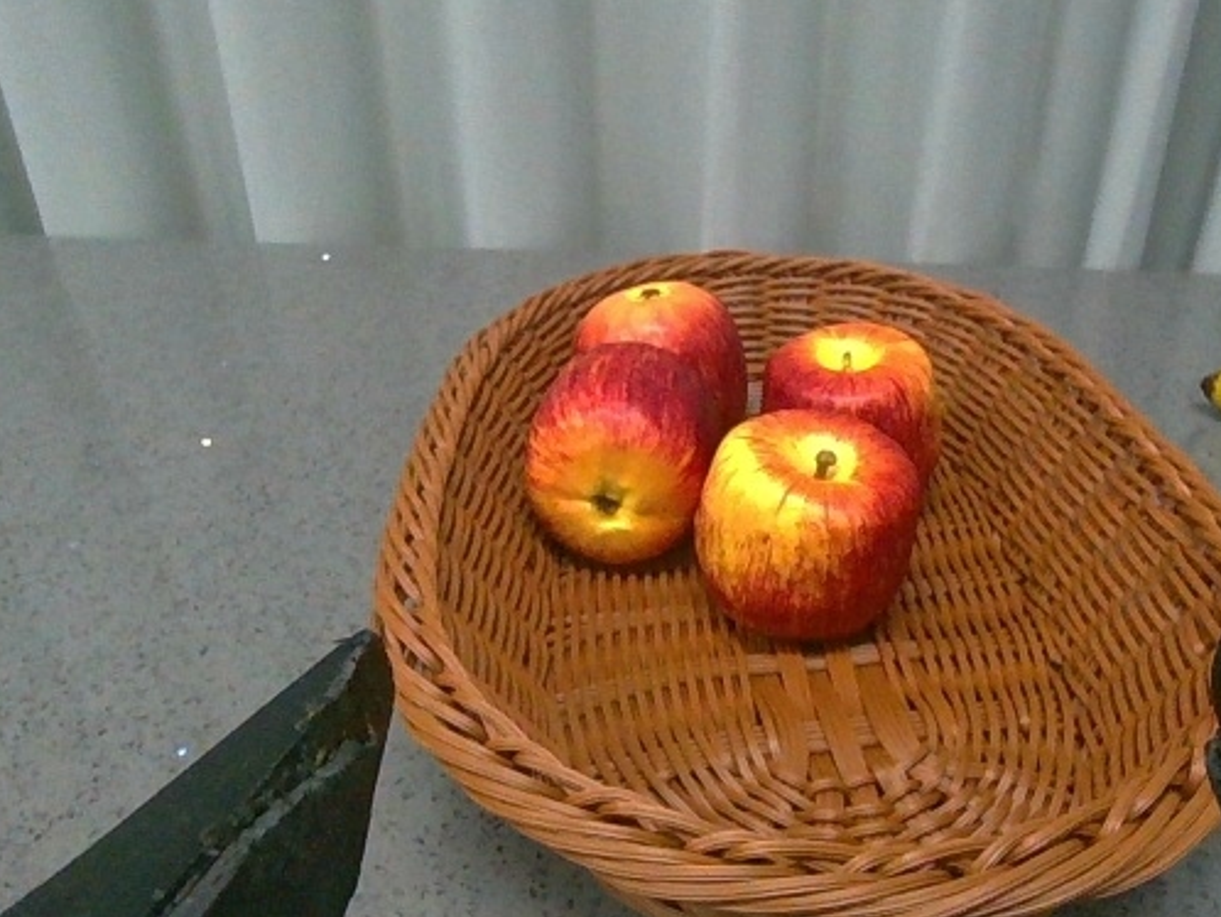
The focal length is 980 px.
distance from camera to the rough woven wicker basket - 253 mm.
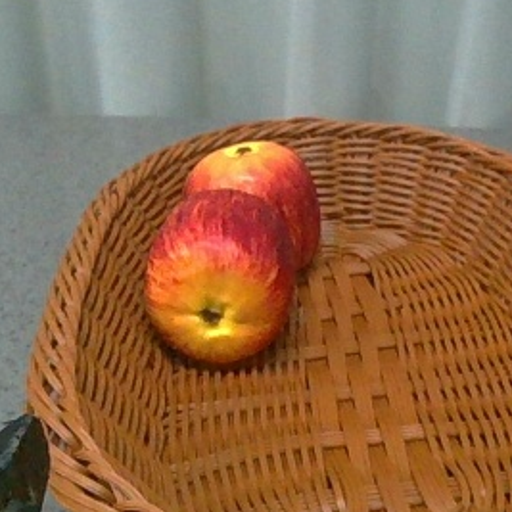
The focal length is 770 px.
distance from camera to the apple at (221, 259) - 310 mm.
